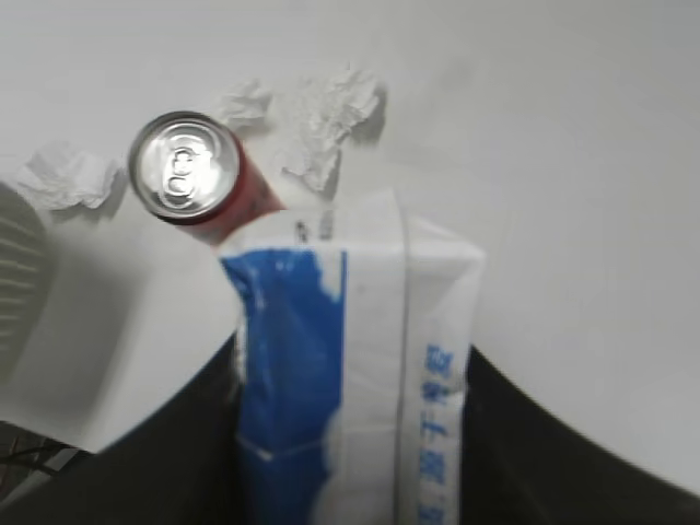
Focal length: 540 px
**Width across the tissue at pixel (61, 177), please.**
Something like 6.0 cm.

